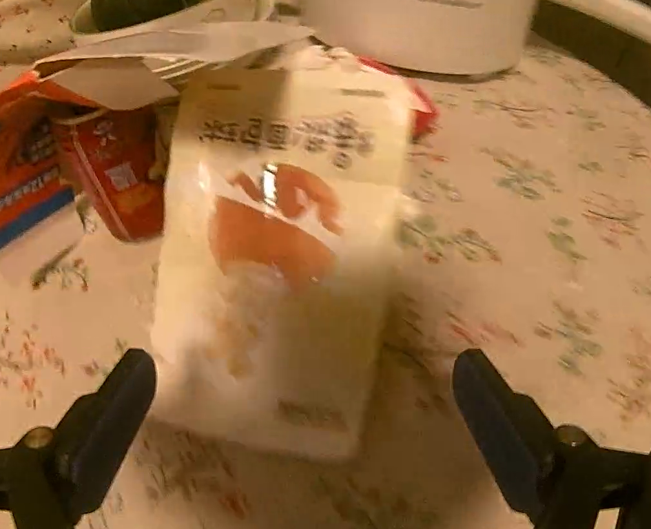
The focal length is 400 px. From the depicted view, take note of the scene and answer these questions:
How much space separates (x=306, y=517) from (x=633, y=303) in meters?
0.20

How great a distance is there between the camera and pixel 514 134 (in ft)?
0.82

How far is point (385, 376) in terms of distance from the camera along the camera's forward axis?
161 millimetres

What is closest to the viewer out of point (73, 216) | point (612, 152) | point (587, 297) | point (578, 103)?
point (587, 297)

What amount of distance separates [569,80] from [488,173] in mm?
201

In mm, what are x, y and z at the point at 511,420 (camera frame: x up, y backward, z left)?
(-35, -77, -42)

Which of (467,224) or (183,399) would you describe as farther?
(467,224)

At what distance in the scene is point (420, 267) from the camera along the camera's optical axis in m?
0.19

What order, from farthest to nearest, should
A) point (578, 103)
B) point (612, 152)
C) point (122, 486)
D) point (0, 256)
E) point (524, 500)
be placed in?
point (578, 103), point (612, 152), point (0, 256), point (122, 486), point (524, 500)

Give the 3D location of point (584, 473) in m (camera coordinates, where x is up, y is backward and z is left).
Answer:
(-0.042, -0.059, -0.052)

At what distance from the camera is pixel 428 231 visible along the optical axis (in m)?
0.20

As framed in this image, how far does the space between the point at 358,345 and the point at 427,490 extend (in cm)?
6.6

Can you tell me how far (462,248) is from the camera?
0.640 ft

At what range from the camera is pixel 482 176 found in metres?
0.22

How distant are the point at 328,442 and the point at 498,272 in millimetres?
115

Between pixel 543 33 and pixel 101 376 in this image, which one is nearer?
pixel 101 376

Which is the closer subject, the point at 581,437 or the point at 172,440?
the point at 581,437

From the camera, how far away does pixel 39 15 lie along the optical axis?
10.99 inches

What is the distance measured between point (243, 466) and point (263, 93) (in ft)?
0.48

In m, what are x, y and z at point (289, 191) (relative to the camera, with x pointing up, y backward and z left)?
(0.028, -0.148, 0.014)

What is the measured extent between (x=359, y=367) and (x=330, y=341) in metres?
0.01

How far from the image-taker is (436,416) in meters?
0.15

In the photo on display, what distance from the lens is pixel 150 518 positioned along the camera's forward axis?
4.90 inches
